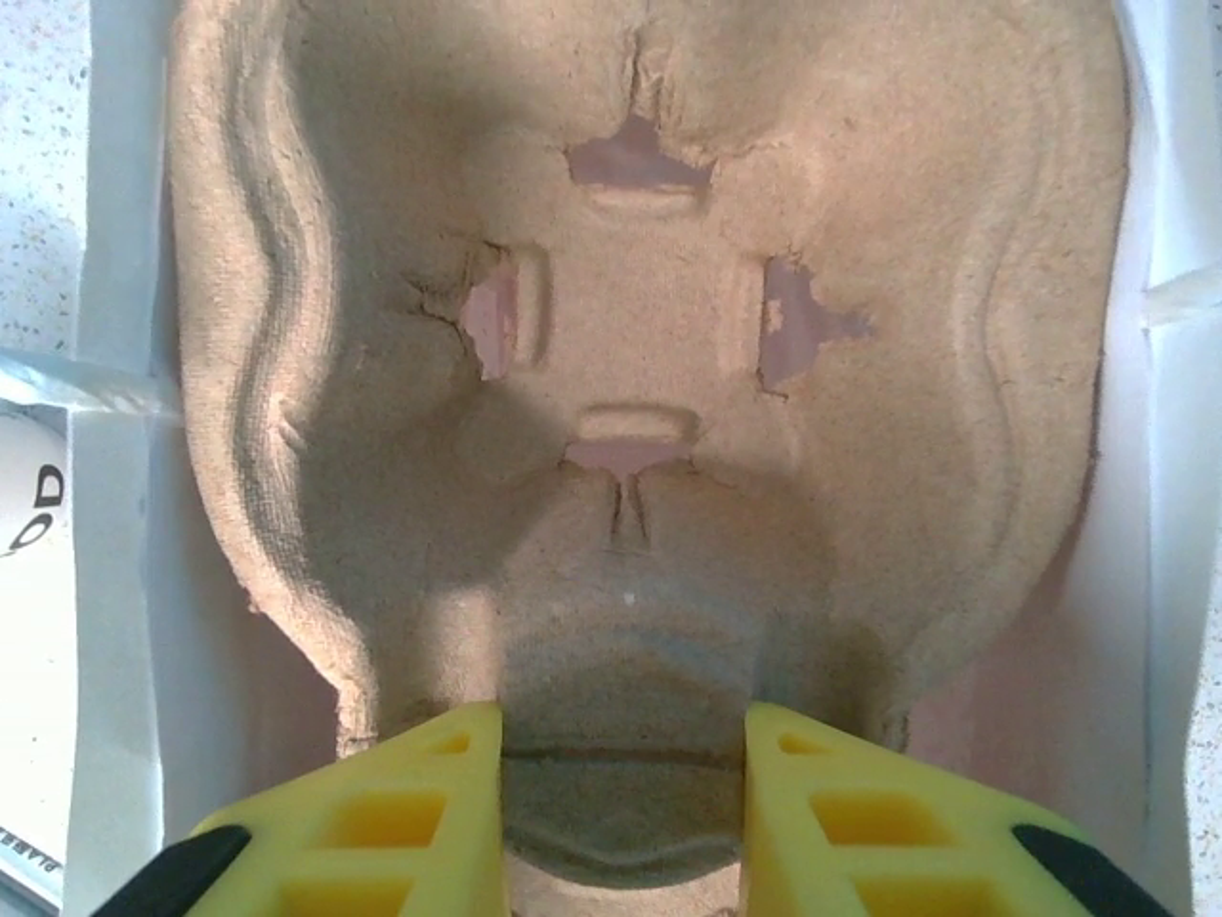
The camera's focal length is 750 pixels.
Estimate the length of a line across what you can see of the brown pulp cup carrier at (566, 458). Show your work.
Real size ≈ 10.5 cm
Opposite edges: (191, 458), (1093, 458)
Apparent size = 1093 − 191 = 902 px
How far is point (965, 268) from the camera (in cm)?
9.1
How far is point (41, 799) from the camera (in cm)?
33.2
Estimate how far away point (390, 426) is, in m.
0.100
